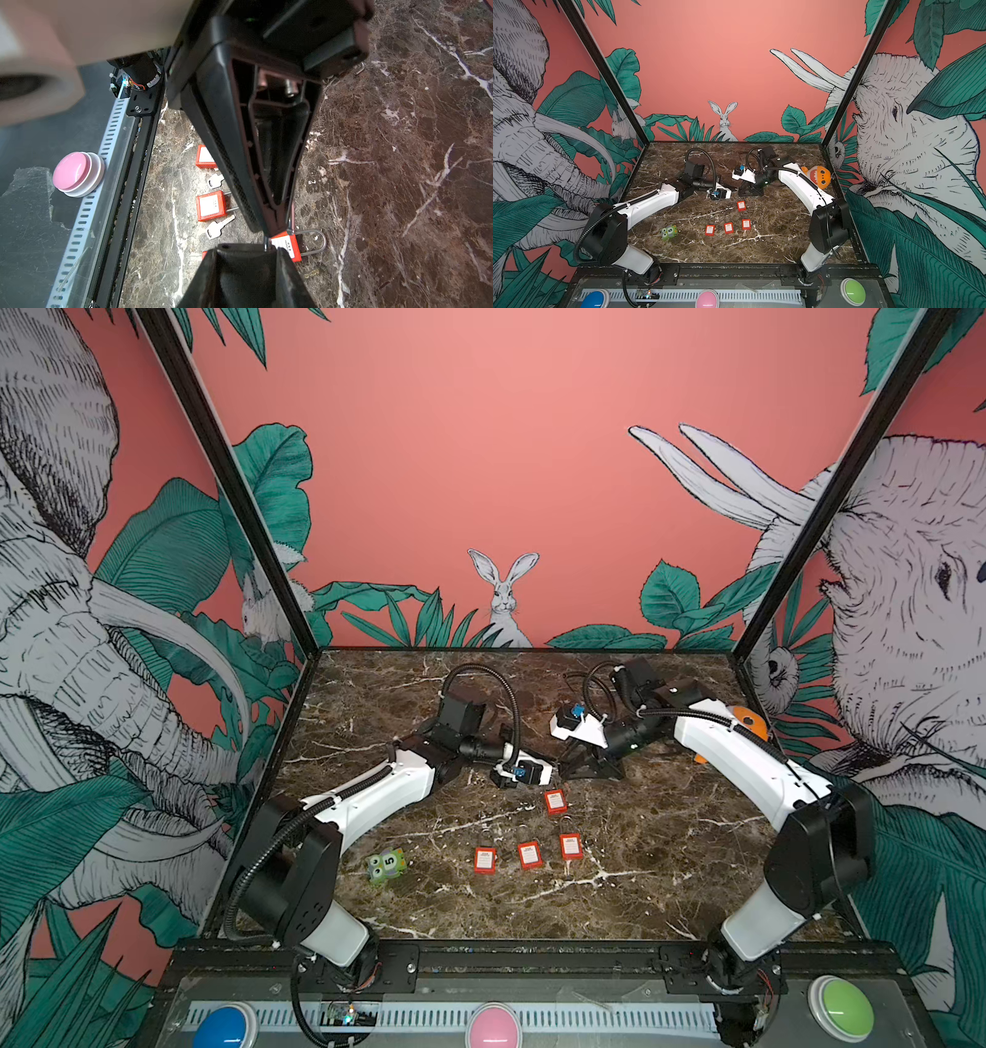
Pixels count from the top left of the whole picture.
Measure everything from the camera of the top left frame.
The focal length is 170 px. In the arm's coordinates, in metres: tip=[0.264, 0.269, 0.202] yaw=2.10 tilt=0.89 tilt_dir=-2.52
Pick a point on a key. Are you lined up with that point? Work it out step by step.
Key: at (266, 244)
Spot straight below the gripper: (242, 257)
Offset right in the picture ≈ 0.013 m
Offset up in the picture ≈ 0.005 m
Picture right, in the arm's axes = (cos(yaw), sin(yaw)) = (cos(2.10), sin(2.10)) = (-0.505, 0.863)
Picture up, in the arm's axes = (-sin(yaw), cos(yaw)) = (-0.863, -0.505)
Move = offset right × picture right + offset up × picture up = 0.013 × (-0.505, 0.863) + 0.005 × (-0.863, -0.505) = (-0.011, 0.009) m
New position = tip + move = (0.264, 0.269) + (-0.011, 0.009) = (0.253, 0.278) m
Length of the move = √((-0.011)² + 0.009²) = 0.014 m
Lined up (within 0.02 m)? 0.014 < 0.02, so yes
